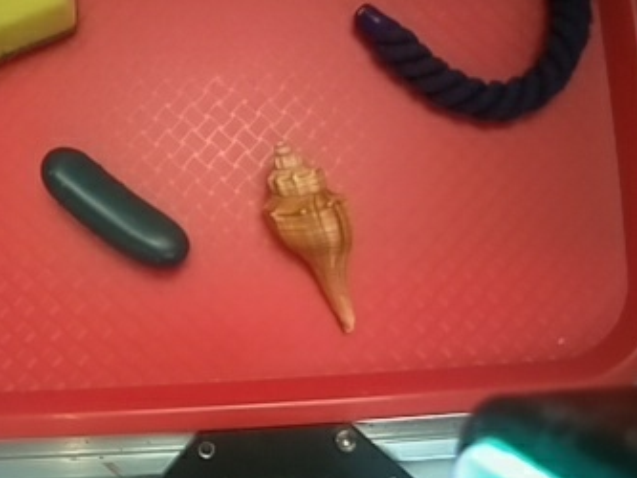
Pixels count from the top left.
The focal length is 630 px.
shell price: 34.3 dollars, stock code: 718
I want to know how far the spot at (211, 266) is from the camera. Roughly is fine. Answer in a sentence.
Relative to the camera, the spot at (211, 266) sits at a depth of 27 centimetres.

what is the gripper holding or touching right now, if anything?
nothing that i can see

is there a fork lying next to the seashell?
no, there isn't

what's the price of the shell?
34.3 dollars

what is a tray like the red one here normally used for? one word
carrying

